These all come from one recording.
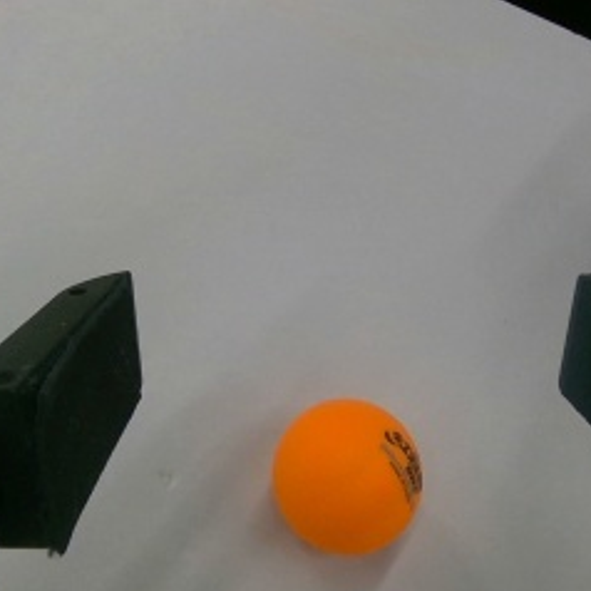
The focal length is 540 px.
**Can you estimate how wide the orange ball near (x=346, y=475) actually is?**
About 38 mm.

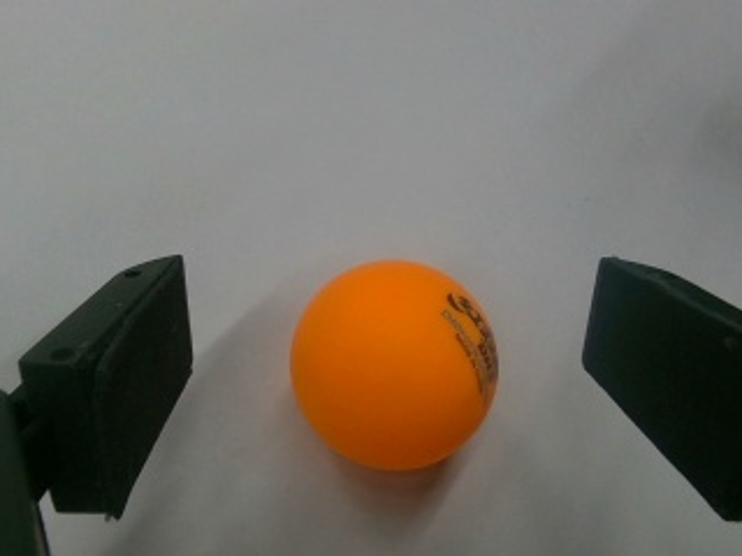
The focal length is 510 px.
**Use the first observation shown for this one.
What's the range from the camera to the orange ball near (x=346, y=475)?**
About 132 mm.

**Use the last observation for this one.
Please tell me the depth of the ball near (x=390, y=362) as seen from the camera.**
About 85 mm.

